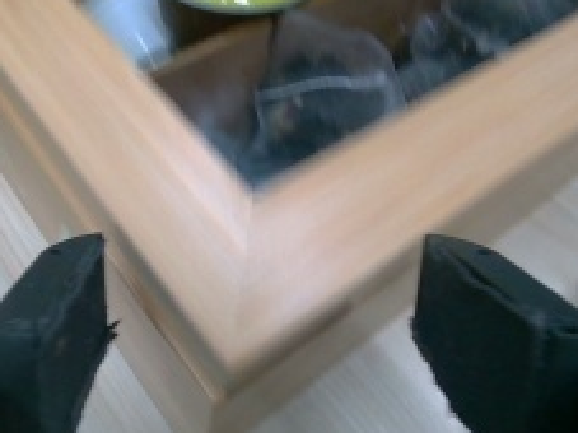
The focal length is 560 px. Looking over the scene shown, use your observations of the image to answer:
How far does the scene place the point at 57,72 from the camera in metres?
0.12

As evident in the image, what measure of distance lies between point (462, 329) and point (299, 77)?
108 mm

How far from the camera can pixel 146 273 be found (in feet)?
0.34

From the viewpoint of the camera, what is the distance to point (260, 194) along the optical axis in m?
0.11

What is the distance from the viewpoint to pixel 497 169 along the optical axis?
0.13 meters

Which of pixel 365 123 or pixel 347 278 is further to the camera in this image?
pixel 365 123

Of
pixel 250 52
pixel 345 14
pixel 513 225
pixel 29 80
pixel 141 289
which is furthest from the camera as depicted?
pixel 513 225

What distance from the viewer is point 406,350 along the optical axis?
7.68 inches

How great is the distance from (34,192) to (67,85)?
56 millimetres

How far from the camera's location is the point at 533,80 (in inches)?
5.80

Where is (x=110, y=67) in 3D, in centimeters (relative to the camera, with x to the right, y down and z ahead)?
(-4.1, -3.4, 12.4)

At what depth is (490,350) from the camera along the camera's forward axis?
79mm

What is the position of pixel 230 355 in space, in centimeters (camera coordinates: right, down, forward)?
(-1.0, 2.4, 9.4)

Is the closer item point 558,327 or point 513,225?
point 558,327

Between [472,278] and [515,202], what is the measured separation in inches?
3.83

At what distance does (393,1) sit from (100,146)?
13.0 centimetres

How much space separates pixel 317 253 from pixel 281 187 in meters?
0.02

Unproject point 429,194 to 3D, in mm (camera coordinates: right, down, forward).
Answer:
(29, -4, 122)

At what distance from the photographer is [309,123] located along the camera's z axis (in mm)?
172

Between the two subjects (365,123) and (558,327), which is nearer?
(558,327)

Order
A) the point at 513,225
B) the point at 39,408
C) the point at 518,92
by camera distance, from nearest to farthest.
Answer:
the point at 39,408, the point at 518,92, the point at 513,225

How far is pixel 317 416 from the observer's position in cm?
17.7

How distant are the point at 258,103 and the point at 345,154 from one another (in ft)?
0.20
